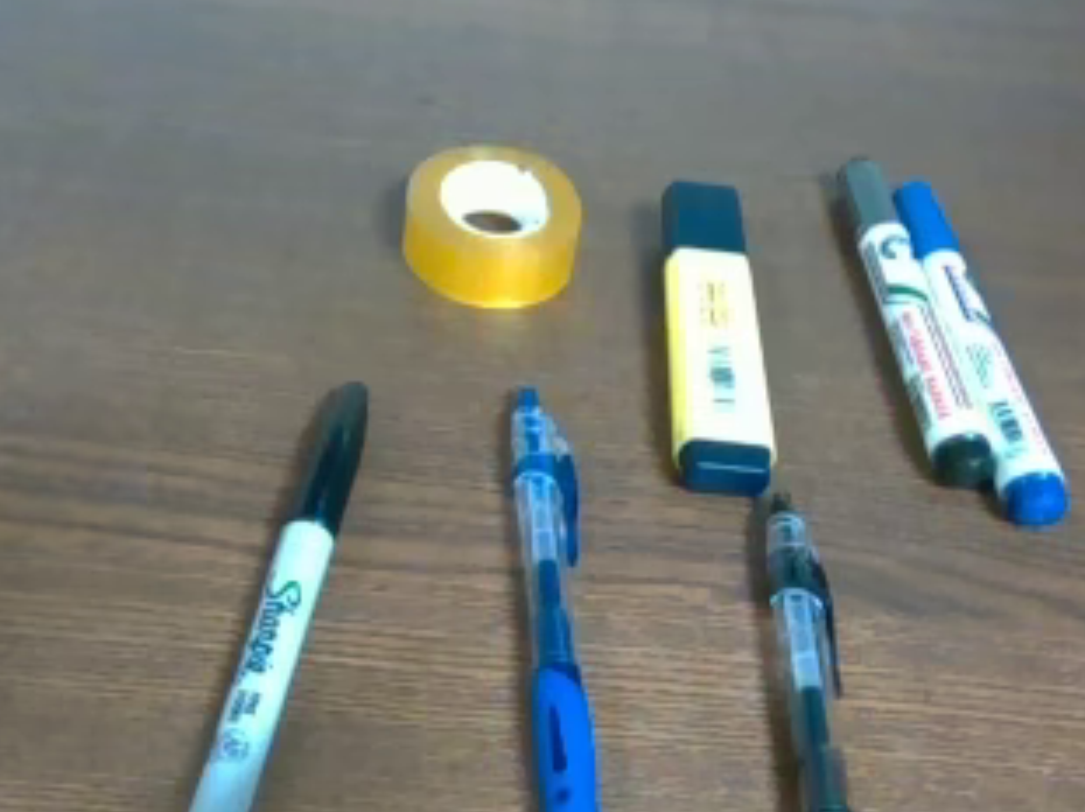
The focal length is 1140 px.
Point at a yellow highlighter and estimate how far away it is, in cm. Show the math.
Pixel: (719, 393)
Endpoints: (669, 342), (757, 336)
Size in pixels = √((757 - 669)² + (342 - 336)²) = 88 px
Actual size ≈ 2.4 cm
Distance from the camera = focal length × actual size / size in pixels = 1140 × 2.4 / 88 = 31.1 cm
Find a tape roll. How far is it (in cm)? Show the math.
Pixel: (495, 211)
Endpoints: (407, 225), (579, 225)
Size in pixels = 579 - 407 = 172 px
Actual size ≈ 5.1 cm
Distance from the camera = focal length × actual size / size in pixels = 1140 × 5.1 / 172 = 33.8 cm
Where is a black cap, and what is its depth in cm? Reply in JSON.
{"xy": [337, 425], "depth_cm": 28.7}
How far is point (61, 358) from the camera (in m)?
0.30
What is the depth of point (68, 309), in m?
0.32
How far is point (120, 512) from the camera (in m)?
0.27
